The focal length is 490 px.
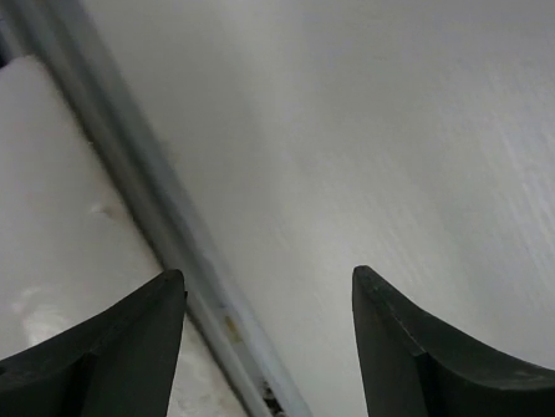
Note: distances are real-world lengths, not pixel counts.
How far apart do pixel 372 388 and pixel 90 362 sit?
67 mm

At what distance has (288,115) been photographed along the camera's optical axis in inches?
9.24

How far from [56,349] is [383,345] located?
0.205 ft

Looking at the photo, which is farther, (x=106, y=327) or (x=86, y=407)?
(x=106, y=327)

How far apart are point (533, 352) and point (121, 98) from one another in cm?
24.1

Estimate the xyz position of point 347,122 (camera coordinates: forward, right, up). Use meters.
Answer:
(0.231, 0.033, 0.040)

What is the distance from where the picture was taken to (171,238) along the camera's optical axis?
258mm

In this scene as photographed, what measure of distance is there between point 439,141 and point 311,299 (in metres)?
0.100

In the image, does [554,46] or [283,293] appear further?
[283,293]

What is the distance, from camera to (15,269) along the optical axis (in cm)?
27.4

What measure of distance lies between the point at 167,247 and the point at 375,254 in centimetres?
10.7

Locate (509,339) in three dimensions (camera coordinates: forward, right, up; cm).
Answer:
(24.0, 11.5, -6.5)

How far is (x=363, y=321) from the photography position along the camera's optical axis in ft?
0.410

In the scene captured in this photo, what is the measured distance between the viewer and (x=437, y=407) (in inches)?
2.59

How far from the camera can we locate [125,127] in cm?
25.0

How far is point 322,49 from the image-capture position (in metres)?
0.226

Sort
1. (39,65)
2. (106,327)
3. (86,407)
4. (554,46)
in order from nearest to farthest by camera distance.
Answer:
(86,407), (106,327), (554,46), (39,65)

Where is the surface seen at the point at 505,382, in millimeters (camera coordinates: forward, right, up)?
(63, 30, -23)

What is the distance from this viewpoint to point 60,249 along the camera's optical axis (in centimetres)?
26.7

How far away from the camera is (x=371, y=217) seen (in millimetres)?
239

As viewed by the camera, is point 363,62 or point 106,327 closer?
point 106,327

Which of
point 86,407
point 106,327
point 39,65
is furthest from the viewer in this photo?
point 39,65

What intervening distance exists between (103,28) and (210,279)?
0.446ft
